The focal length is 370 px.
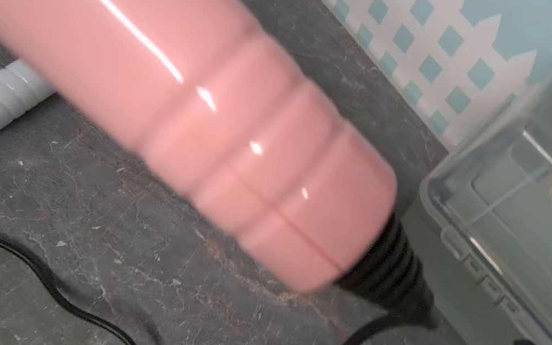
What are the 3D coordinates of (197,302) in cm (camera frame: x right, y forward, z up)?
(-6.0, 33.2, -10.1)

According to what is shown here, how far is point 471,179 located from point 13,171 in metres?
0.370

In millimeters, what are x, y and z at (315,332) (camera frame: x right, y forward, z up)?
(38, 336, -134)

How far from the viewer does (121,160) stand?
38.2cm

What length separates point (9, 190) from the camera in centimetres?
35.0

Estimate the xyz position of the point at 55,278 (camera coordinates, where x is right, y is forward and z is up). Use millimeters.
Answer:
(-158, 324, -74)

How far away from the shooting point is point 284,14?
21.47 inches

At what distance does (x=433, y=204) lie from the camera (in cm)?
29.3

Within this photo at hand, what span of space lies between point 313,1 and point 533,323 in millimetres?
500

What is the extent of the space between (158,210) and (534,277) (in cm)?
32.1

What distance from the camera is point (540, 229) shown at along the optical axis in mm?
234

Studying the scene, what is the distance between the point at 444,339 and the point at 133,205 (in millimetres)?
320

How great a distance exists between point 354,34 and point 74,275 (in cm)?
48.5

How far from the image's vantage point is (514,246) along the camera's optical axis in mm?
252

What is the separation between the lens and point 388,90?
1.698 ft

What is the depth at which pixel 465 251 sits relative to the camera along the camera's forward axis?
10.88 inches

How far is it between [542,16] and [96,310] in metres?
0.506

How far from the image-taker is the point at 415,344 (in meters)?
0.346
